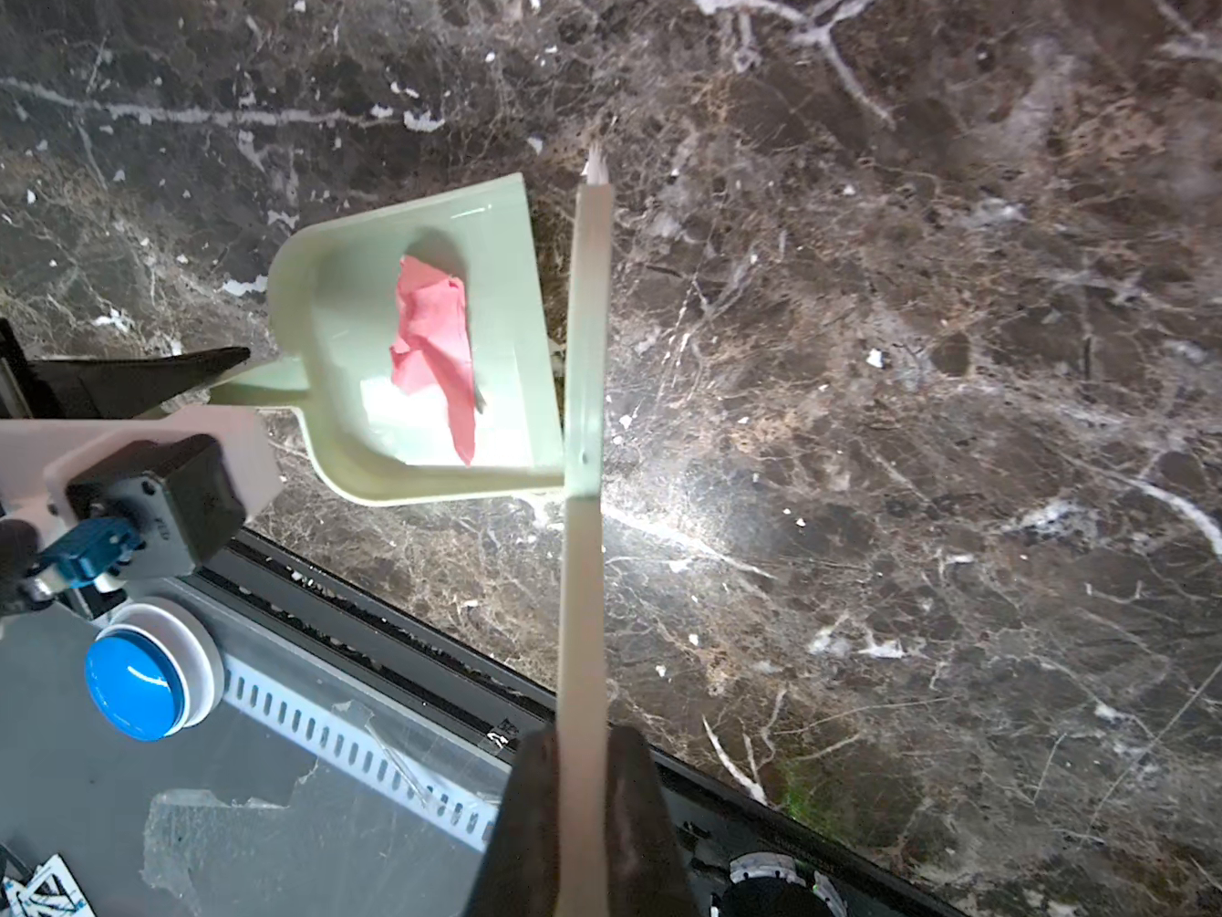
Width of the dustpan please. The dustpan: about 14.4 cm.
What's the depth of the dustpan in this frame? It's about 30.7 cm away.
